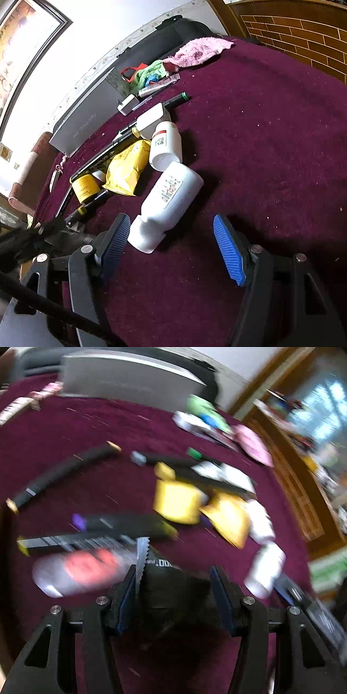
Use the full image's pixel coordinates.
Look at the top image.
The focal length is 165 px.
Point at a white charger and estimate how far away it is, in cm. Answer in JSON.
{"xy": [128, 104], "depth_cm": 34.8}
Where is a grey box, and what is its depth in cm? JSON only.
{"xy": [83, 125], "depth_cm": 41.4}
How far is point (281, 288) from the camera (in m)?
0.071
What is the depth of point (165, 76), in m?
0.354
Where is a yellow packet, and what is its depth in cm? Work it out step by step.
Pixel: (128, 165)
Opposite edges: (116, 193), (137, 140)
Span in pixels = sqrt((137 - 116)^2 + (193 - 140)^2) = 57 px
True span ≈ 7.4 cm
Distance = focal length * true span / span in pixels = 165 * 7.4 / 57 = 21.4 cm
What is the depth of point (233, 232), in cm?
8.7
